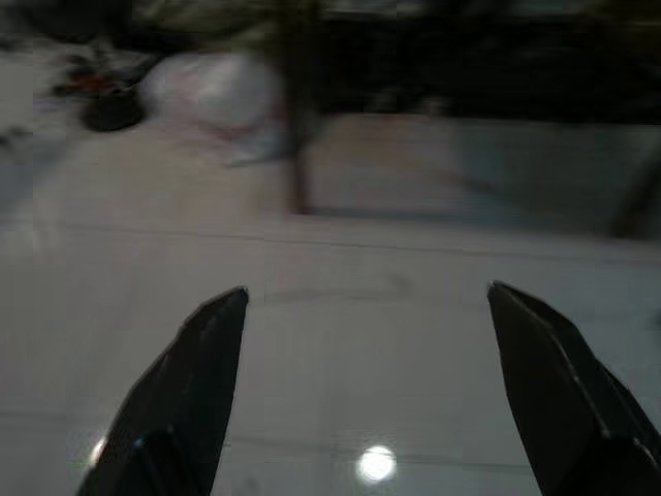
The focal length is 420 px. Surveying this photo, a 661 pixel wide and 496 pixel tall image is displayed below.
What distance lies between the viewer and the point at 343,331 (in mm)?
926

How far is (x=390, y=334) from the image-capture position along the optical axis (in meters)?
0.92

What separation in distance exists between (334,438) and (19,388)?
643 mm

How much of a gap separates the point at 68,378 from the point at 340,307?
581 millimetres

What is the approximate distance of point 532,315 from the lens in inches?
3.53

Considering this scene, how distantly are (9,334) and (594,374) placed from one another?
1.14m

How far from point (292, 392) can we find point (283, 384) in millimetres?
24

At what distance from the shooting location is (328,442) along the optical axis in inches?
31.33

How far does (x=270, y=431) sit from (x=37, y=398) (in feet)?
1.55

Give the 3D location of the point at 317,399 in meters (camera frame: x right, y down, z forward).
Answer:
(-0.034, 0.306, 0.841)

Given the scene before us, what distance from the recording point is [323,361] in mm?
884

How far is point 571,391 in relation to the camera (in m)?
0.07

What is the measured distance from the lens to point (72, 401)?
83.4cm

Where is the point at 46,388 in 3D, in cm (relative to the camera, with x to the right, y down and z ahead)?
(-58.1, 28.7, 84.7)

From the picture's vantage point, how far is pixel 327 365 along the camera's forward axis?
34.58 inches

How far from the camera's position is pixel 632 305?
97.5 cm

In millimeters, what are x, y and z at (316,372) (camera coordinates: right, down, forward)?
(-37, 261, 869)
